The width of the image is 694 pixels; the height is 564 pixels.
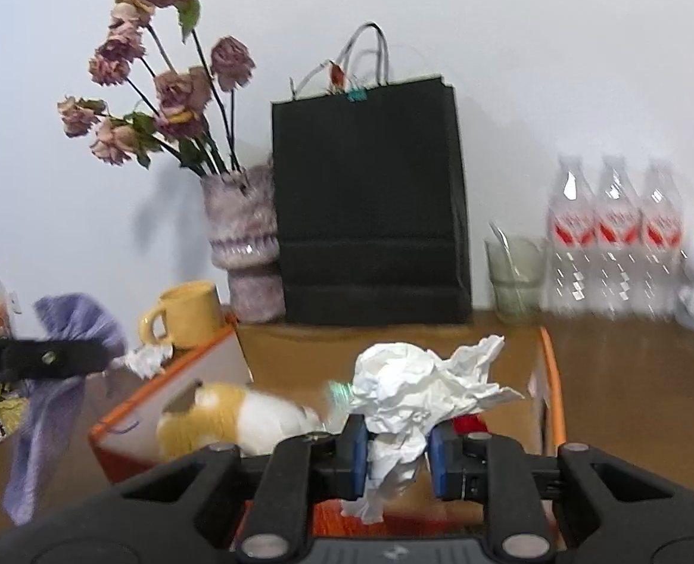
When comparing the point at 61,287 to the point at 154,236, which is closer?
the point at 154,236

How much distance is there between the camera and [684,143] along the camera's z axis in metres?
0.457

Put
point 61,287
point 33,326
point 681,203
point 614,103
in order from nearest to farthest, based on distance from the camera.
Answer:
point 681,203
point 614,103
point 61,287
point 33,326

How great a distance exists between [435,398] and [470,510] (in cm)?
10.9

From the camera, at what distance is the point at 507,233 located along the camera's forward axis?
61.0 centimetres

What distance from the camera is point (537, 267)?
565mm

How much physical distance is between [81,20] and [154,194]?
56.3 centimetres

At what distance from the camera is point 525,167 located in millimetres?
570

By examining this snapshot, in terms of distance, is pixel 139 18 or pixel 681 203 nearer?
pixel 681 203

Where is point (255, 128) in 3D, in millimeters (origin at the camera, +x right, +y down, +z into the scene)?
(-160, -263, 722)

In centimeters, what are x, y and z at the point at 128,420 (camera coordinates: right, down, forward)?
(-18.6, 11.1, 32.6)

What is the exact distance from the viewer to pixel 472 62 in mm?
555

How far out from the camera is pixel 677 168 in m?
0.472

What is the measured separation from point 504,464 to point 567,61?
602 millimetres

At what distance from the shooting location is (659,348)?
42.9cm

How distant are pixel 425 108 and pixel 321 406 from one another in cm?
35.7

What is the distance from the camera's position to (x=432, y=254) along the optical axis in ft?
1.771

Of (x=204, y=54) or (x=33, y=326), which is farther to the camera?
(x=33, y=326)

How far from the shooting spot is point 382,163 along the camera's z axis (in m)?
0.541

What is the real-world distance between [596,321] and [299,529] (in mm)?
583

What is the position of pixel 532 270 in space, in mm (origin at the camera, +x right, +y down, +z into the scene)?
(252, -19, 567)

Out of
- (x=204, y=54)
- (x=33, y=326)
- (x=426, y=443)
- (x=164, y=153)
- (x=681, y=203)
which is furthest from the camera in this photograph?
(x=33, y=326)

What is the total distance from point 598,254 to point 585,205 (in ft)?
0.218
